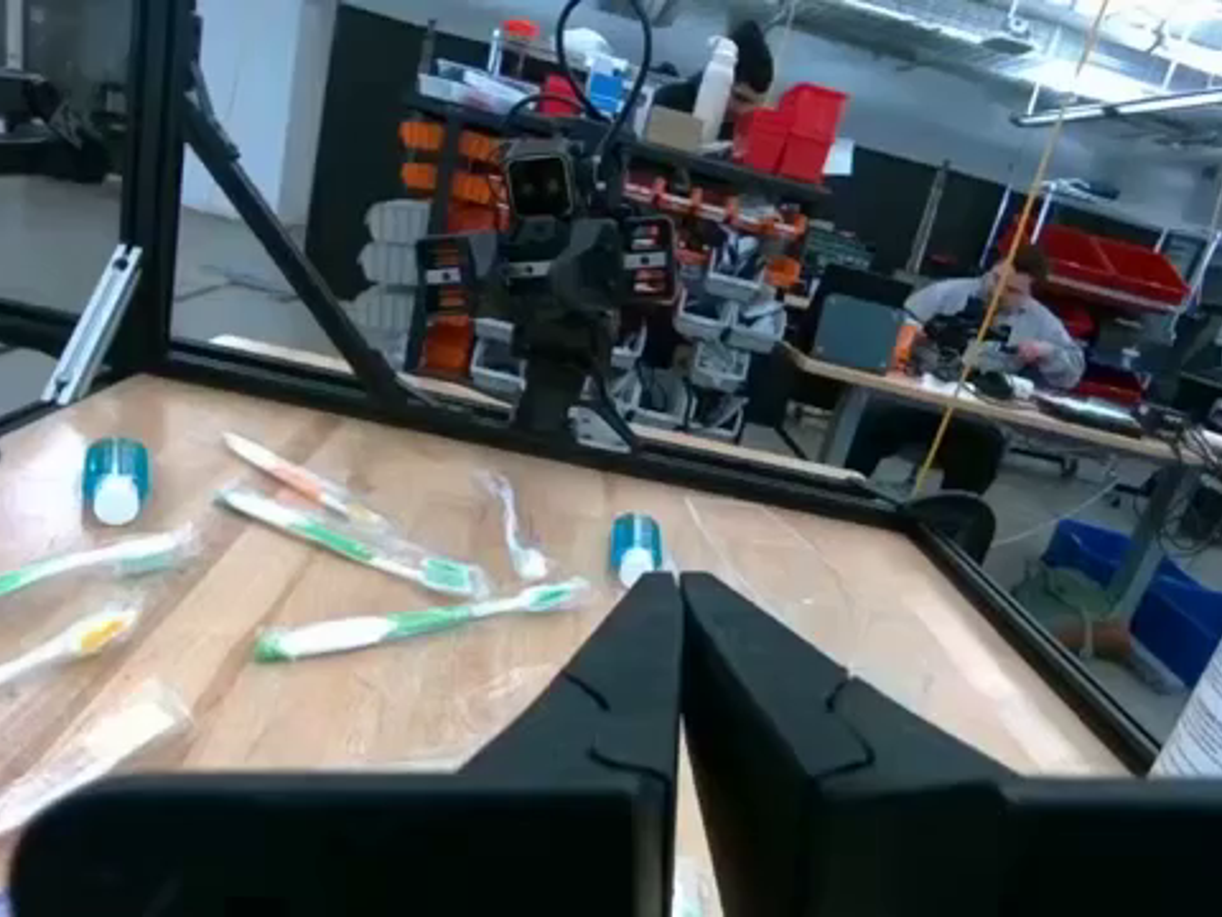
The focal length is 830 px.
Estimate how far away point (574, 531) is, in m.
0.616
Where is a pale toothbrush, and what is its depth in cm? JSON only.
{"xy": [451, 576], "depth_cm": 50.6}
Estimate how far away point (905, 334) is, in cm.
239.6
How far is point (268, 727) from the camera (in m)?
0.347
